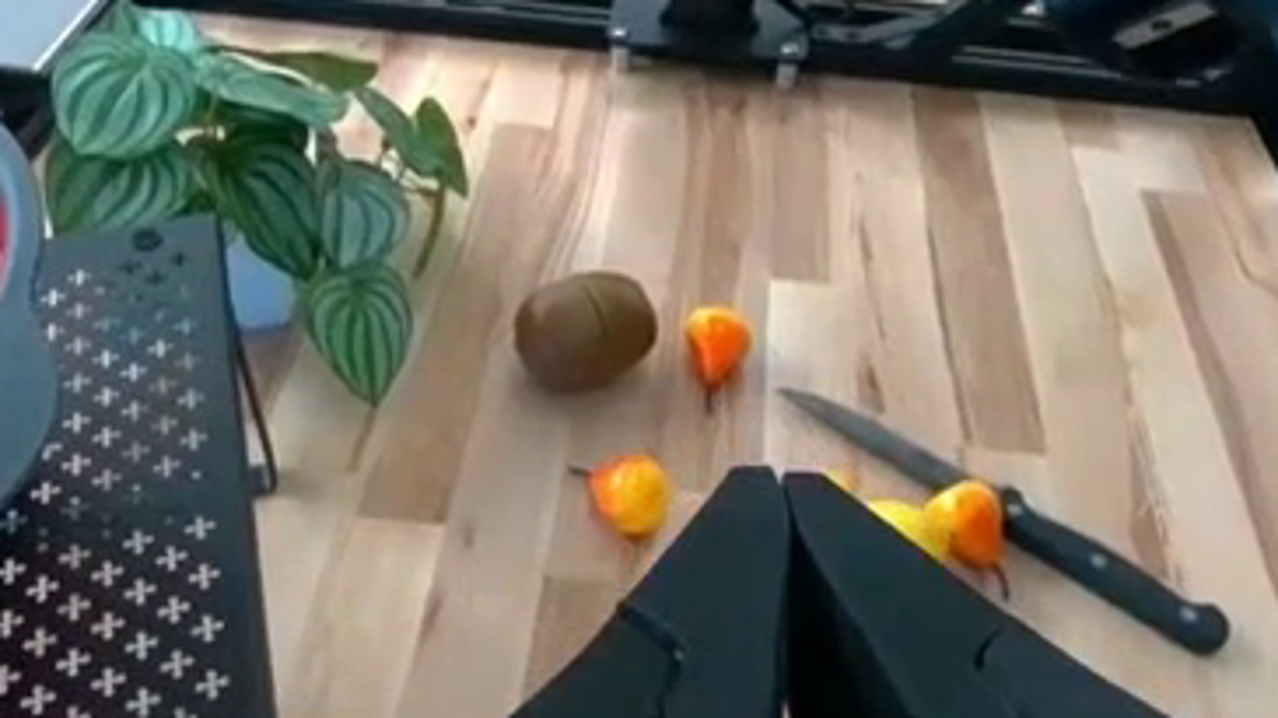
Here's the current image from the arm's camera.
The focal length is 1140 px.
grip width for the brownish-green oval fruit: 6.4 centimeters
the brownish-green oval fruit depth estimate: 51.0 centimeters
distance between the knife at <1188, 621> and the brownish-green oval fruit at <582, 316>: 28.4 centimeters
